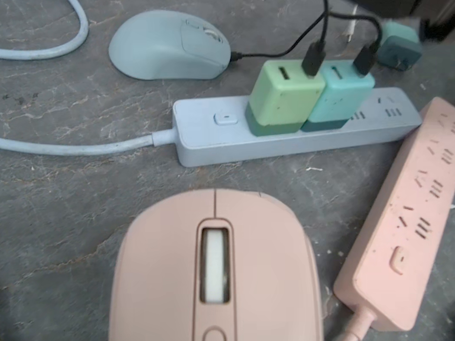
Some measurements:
(1) Taking the pink power strip @ (416, 208) as reference, does the teal charger @ (339, 93) lie to the right or left of it in the picture?
A: left B: right
Solution: A
(2) How do I get the teal charger @ (339, 93) to the location of the pink mouse @ (214, 302)? Answer in camera directions: left/right, up/down, forward/back.
A: left by 86 mm, then up by 85 mm, then back by 127 mm B: right by 86 mm, then up by 85 mm, then back by 127 mm C: right by 86 mm, then down by 85 mm, then back by 127 mm D: left by 86 mm, then down by 85 mm, then back by 127 mm
Solution: D
(3) On screen, must the pink mouse @ (214, 302) move down or up to reach the green charger @ (284, 96)?
A: down B: up
Solution: B
